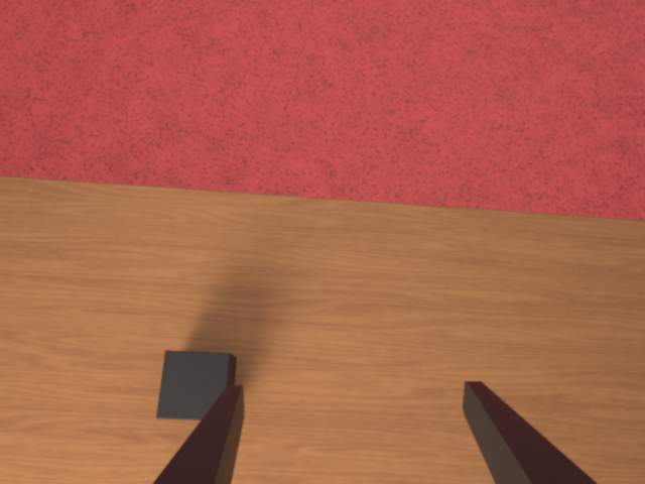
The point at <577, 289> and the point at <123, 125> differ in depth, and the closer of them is the point at <577, 289>.
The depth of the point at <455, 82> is 127 centimetres.
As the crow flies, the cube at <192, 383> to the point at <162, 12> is 123 centimetres.
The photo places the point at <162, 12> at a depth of 128 centimetres.
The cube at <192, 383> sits 34 centimetres from the camera.
